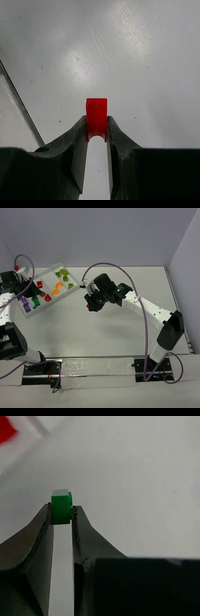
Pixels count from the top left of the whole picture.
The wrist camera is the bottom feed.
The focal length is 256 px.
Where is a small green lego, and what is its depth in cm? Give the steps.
Pixel: (62, 499)
Endpoints: (51, 507), (71, 507)
Apparent size = 71 - 51 = 20 px
True size ~ 1.1 cm
Depth = focal length * true size / apparent size = 256 * 1.1 / 20 = 14.1 cm
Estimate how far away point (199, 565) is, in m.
0.03
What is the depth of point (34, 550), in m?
0.08
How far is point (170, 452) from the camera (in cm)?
40.5
